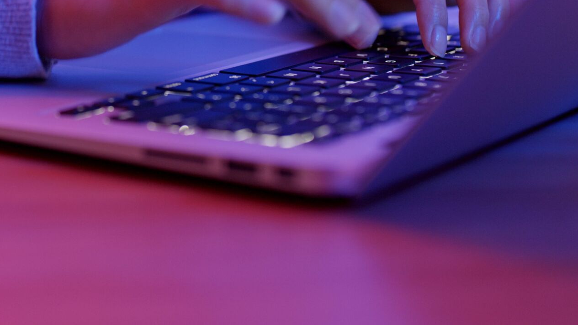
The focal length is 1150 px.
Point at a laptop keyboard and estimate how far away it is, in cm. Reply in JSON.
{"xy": [295, 92], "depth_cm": 46.9}
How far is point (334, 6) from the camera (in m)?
0.484
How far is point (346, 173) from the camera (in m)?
0.380
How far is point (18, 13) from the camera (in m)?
0.570
